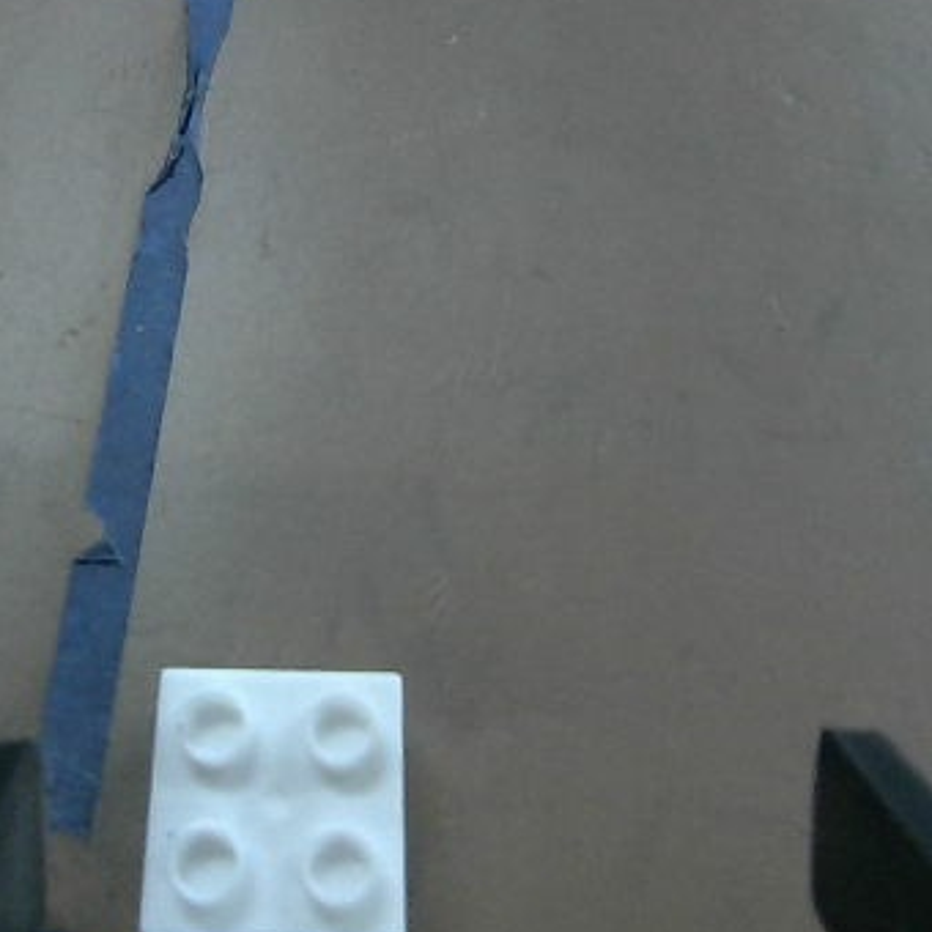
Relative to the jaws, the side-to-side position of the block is 18 millimeters left.
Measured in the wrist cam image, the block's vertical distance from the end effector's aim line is 8 millimeters down.
